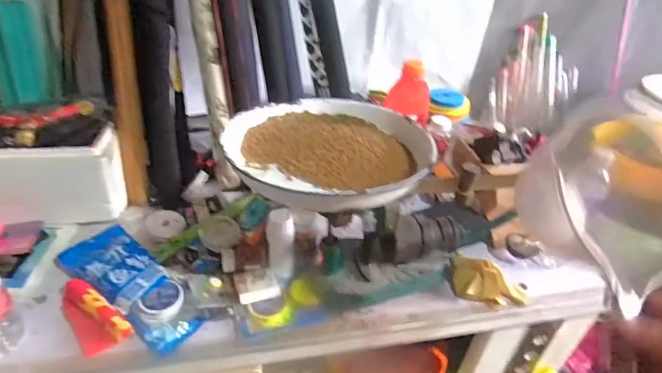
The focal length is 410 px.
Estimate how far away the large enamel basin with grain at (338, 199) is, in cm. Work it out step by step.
Endpoints: (222, 148), (437, 150)
Physical size ≈ 28.4 cm
Size in pixels = sqrt((437 - 222)^2 + (150 - 148)^2) = 215 px
Depth = focal length * physical size / size in pixels = 410 * 28.4 / 215 = 54.2 cm
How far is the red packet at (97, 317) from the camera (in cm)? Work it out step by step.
Endpoints: (73, 278), (109, 349)
Physical size ≈ 10.9 cm
Size in pixels = sqrt((109 - 73)^2 + (349 - 278)^2) = 80 px
Depth = focal length * physical size / size in pixels = 410 * 10.9 / 80 = 55.9 cm
